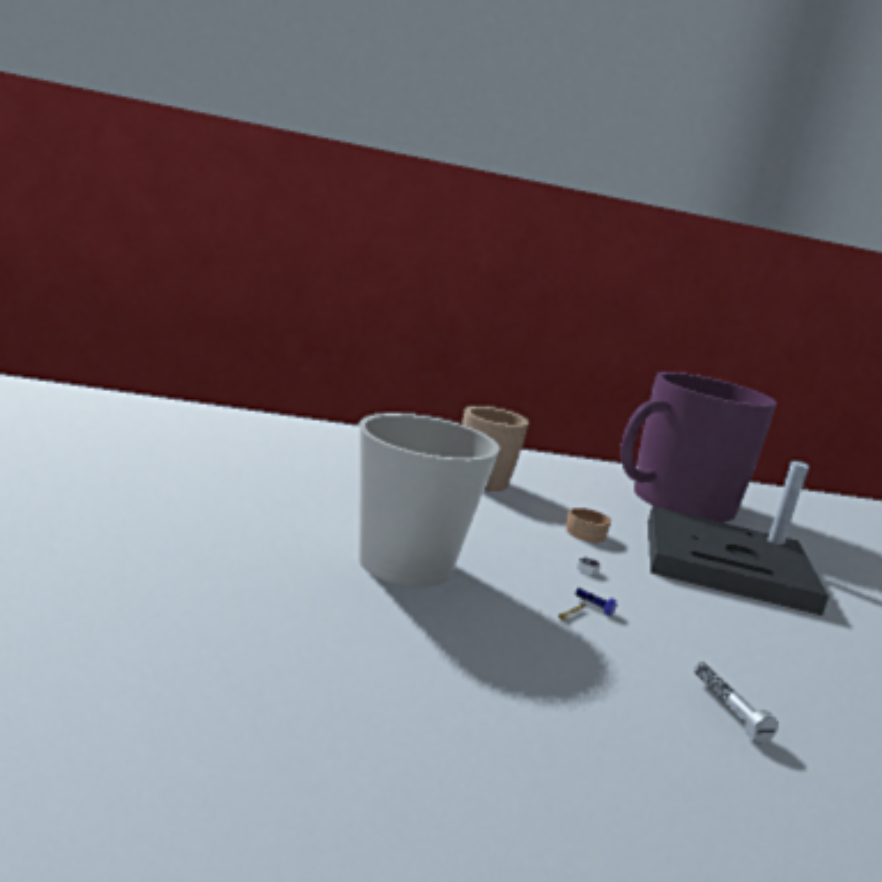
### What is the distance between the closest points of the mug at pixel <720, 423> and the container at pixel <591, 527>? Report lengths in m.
0.07 m

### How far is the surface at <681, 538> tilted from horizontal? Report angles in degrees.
0 deg

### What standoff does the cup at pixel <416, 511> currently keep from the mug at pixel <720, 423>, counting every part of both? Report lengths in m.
0.20 m

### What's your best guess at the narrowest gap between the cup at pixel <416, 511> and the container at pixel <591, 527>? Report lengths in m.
0.12 m

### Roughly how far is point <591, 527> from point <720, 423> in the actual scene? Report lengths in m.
0.15 m

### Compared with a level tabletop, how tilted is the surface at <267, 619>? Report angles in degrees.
0 deg

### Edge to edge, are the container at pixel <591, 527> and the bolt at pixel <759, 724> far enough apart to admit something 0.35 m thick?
no

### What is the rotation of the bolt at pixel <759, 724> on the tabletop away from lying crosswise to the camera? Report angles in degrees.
71 deg

